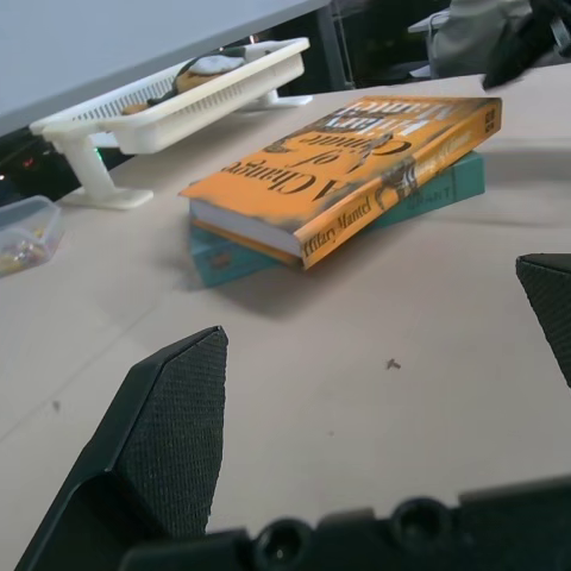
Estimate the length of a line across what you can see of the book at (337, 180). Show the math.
Real size ≈ 23.2 cm
Edge pixels: (227, 237), (499, 98)
Size in the image = √((499 - 227)² + (237 - 98)²) = 305 px
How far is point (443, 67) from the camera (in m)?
0.93
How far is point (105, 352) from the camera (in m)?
0.31
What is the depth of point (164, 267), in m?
0.39
